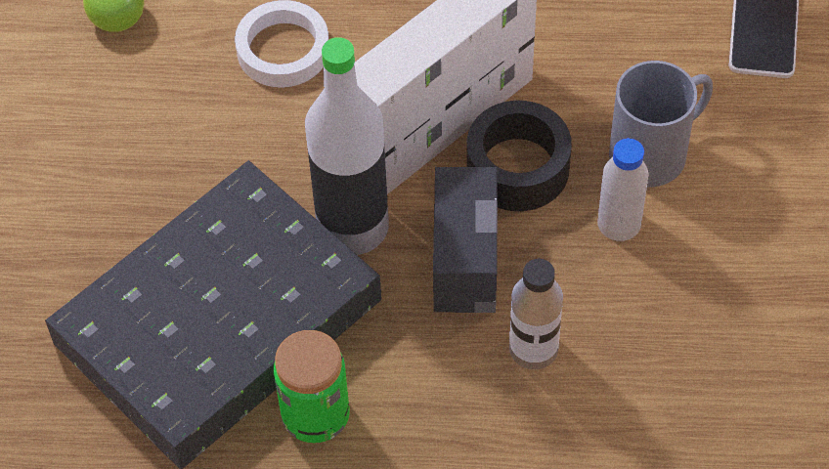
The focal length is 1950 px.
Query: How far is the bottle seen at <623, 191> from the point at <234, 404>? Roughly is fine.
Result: 44 centimeters
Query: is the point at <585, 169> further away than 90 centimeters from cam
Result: yes
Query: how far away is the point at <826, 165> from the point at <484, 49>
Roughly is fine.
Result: 39 centimeters
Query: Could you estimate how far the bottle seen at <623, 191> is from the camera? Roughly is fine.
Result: 196 centimeters
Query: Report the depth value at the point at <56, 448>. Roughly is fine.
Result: 192 centimeters
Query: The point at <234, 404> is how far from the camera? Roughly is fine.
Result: 190 centimeters
